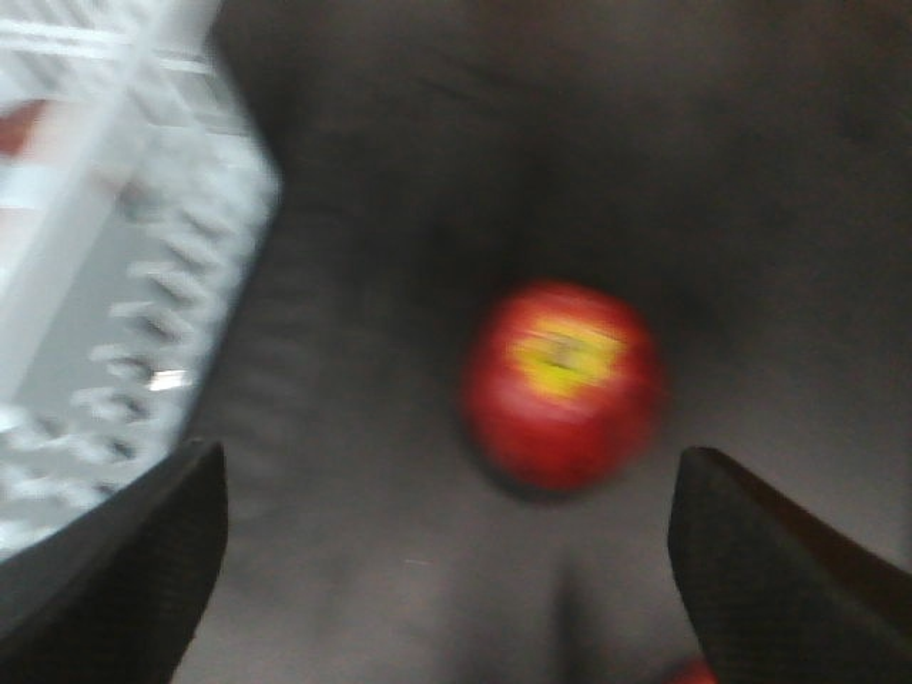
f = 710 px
The estimated depth of the apple at (565, 385) from the camera is 23.2 centimetres.
The left/right gap between the gripper fingers and the apple at (565, 385) measures 3.5 centimetres to the right.
